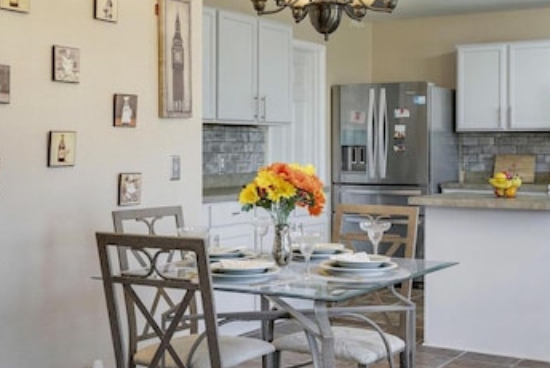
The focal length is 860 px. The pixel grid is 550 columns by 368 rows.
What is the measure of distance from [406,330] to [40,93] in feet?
5.63

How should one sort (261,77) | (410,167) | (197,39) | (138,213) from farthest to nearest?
(410,167) > (261,77) > (197,39) > (138,213)

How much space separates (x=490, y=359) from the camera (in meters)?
4.75

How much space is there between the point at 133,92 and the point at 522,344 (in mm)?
2536

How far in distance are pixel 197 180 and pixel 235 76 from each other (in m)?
1.34

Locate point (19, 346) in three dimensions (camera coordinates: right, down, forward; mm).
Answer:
(-1000, 635, 3403)

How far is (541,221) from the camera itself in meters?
4.58

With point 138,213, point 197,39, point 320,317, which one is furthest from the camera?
point 197,39

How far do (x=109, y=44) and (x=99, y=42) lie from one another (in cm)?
6

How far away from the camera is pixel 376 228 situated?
3.10m

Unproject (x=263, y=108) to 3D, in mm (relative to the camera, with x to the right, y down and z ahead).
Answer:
(-81, -513, 5750)

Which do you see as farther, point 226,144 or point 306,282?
point 226,144

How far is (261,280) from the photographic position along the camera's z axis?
8.99 feet

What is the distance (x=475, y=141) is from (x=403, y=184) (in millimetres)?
888

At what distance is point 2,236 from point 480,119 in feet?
15.7

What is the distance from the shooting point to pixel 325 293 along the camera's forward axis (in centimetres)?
253

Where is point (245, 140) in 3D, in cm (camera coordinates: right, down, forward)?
(-22, -33, 637)

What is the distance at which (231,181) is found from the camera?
6.18 m

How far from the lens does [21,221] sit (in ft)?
11.1

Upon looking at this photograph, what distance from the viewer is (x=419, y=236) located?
6874 millimetres

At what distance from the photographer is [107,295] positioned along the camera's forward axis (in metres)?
2.62

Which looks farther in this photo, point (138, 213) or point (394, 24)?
point (394, 24)

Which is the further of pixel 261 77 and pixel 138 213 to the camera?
pixel 261 77
